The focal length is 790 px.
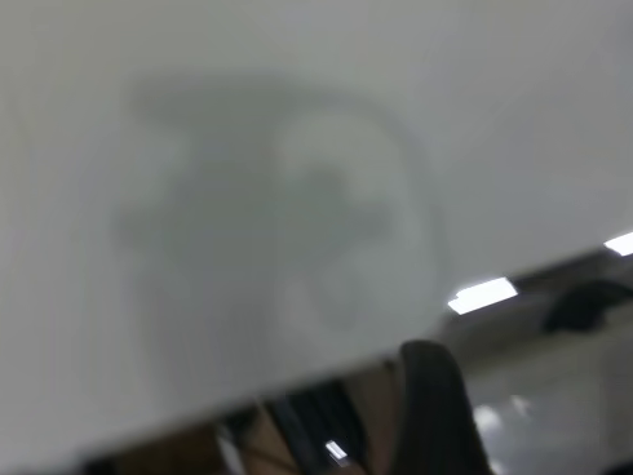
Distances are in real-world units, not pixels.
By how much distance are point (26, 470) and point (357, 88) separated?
0.34m

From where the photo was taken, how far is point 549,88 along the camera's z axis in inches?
19.76

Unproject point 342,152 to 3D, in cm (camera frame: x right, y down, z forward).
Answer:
(1.7, -5.5, 50.7)

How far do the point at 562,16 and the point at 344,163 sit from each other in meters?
0.16

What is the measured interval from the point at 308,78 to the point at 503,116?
0.413ft

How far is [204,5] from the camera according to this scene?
1.610ft

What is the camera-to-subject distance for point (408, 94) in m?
0.50

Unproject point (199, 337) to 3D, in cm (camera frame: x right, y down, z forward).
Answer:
(-7.8, 6.7, 52.7)

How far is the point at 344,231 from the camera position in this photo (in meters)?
0.52

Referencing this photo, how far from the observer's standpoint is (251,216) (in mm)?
513

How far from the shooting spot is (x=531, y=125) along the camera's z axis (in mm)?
506

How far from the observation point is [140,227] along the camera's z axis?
0.51m

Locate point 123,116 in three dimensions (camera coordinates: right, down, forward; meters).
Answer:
(-0.123, -0.077, 0.501)

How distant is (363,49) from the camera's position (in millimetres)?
497

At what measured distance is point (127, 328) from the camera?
1.722 ft

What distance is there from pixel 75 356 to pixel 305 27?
10.38 inches

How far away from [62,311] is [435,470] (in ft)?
1.53

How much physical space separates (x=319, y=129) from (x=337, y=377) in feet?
0.55
